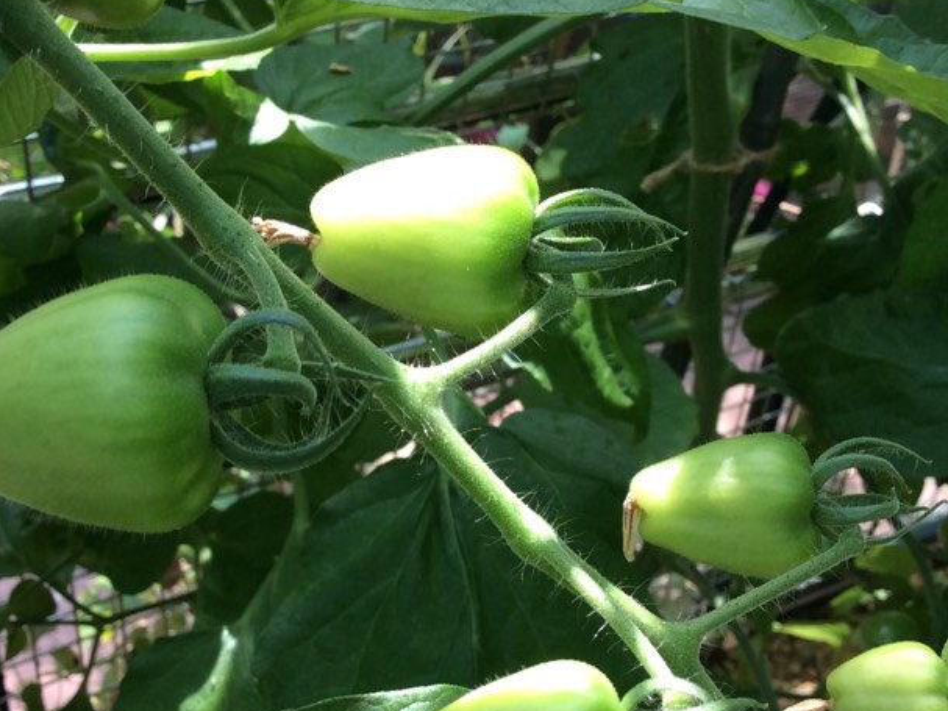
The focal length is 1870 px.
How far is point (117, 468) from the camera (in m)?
0.250
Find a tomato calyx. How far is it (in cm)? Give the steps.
Pixel: (278, 394)
Endpoints: (227, 327), (324, 457)
Apparent size = sqrt((324 - 227)^2 + (457 - 327)^2) = 162 px
Actual size ≈ 2.2 cm
Distance from the camera = focal length * actual size / apparent size = 1870 * 2.2 / 162 = 25.4 cm
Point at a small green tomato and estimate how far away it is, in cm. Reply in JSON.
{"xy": [94, 405], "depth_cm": 25.0}
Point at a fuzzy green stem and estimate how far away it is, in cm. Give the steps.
Pixel: (536, 538)
Endpoints: (392, 403), (670, 669)
Apparent size = sqrt((670 - 392)^2 + (669 - 403)^2) = 385 px
Actual size ≈ 5.7 cm
Distance from the camera = focal length * actual size / apparent size = 1870 * 5.7 / 385 = 27.7 cm
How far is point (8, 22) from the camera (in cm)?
26.3
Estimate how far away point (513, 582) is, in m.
0.368
